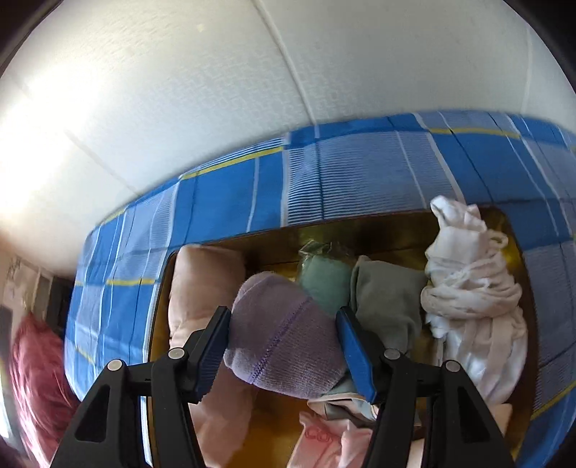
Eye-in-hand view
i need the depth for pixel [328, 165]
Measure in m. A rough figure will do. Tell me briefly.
Maybe 0.22 m.
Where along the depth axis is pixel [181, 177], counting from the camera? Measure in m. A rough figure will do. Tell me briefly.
Somewhere near 0.32 m.
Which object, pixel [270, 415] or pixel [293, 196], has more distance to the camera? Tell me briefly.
Pixel [293, 196] lies farther out.
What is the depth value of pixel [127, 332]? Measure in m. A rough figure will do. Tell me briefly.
Estimated at 0.26 m.
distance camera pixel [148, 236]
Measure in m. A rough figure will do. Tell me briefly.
0.31 m.
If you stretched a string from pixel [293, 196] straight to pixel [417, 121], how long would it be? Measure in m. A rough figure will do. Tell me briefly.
Roughly 0.19 m in a straight line.
